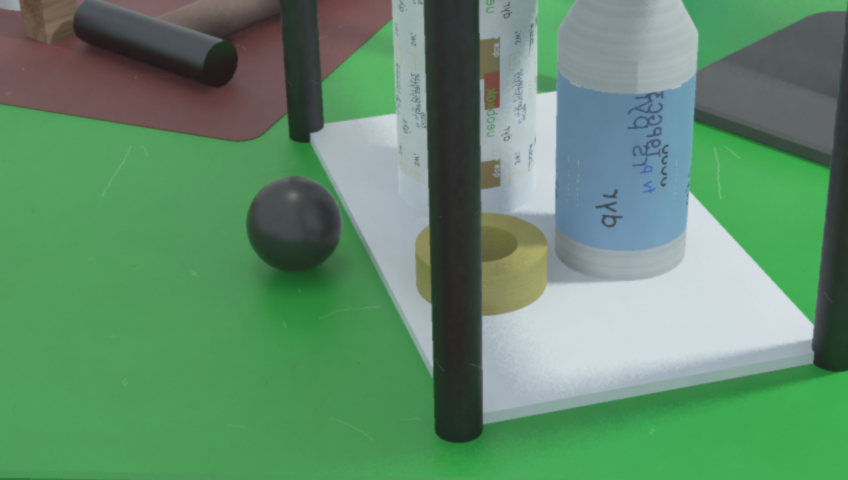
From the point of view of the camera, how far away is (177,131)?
0.879 m

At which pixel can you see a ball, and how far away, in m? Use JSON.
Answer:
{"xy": [294, 224], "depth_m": 0.721}

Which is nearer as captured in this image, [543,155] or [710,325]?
[710,325]

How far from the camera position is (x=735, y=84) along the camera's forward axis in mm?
892

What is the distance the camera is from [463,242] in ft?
1.937

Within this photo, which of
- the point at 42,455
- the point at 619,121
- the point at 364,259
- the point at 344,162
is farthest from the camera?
the point at 344,162

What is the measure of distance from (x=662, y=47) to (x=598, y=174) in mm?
61

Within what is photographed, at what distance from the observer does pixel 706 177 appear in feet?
2.690

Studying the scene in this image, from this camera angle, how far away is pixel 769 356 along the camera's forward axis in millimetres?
670

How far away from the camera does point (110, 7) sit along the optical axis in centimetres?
96.7

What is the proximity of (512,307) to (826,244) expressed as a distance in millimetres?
134

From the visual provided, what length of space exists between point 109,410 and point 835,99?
42.5cm

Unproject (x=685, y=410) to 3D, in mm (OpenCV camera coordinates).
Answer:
(101, 66, 647)

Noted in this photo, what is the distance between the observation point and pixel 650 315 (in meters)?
0.699

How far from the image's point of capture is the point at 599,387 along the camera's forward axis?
653mm

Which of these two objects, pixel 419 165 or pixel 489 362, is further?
pixel 419 165

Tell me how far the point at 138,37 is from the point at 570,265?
0.332m

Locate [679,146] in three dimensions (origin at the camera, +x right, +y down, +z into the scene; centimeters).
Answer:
(10.7, -3.9, 70.3)
